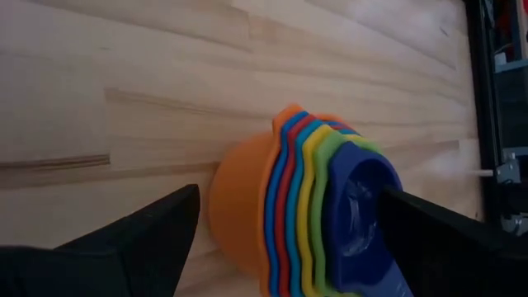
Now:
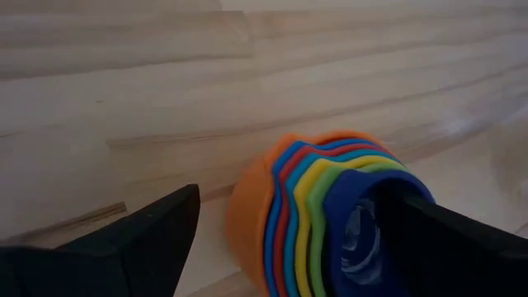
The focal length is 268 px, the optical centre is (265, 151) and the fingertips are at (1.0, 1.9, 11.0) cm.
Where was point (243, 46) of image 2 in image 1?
[243, 40]
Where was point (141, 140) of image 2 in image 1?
[140, 97]
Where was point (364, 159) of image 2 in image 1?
[356, 137]
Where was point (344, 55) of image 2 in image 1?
[323, 74]
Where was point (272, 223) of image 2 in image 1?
[276, 178]
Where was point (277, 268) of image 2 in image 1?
[278, 221]
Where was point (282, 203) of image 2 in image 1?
[288, 158]
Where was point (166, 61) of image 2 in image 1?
[173, 30]
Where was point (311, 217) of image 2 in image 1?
[316, 169]
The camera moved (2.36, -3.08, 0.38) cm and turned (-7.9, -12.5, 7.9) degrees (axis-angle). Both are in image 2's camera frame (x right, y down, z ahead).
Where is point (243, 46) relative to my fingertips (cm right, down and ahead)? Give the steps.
Match in image 1: (243, 40)
Lens distortion: small
Without the rotation = (243, 40) rotated by (7.9, 12.5, -7.9) degrees = (283, -6)
Parallax in y = -6 - 46 = -52 px
Pixels from centre = -6 - 151 = -157 px
Depth = (focal length × move down - pixels from centre × move ahead) / parallax = (268 × (-3.08) - (-157) × 0.38) / (-52) = (-825.44 - (-59.66)) / (-52) = -765.78 / (-52) = 14.7 cm
Right of the camera = (x - centre x) × depth / focal length = (243 - 265) × 14.7 / 268 = -1.2 cm
Down from the camera = (y - centre y) × depth / focal length = (46 - 151) × 14.7 / 268 = -5.8 cm
Offset = (right, down, depth) - fingertips = (-1.2, -5.8, 14.7) - (1.0, 1.9, 11.0) = (-2.2, -7.7, 3.7) cm
Between the fingers? no
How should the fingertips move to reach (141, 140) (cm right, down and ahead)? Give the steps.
Match in image 1: (140, 97)
Lens distortion: small
Without the rotation = (140, 97) rotated by (7.9, 12.5, -7.9) degrees = (194, 76)
Parallax in y = 76 - 140 = -64 px
Pixels from centre = 76 - 151 = -75 px
Depth = (focal length × move down - pixels from centre × move ahead) / parallax = (268 × (-3.08) - (-75) × 0.38) / (-64) = (-825.44 - (-28.5)) / (-64) = -796.94 / (-64) = 12.5 cm
Right of the camera = (x - centre x) × depth / focal length = (141 - 265) × 12.5 / 268 = -5.8 cm
Down from the camera = (y - centre y) × depth / focal length = (140 - 151) × 12.5 / 268 = -0.5 cm
Offset = (right, down, depth) - fingertips = (-5.8, -0.5, 12.5) - (1.0, 1.9, 11.0) = (-6.8, -2.4, 1.5) cm
Between the fingers? no
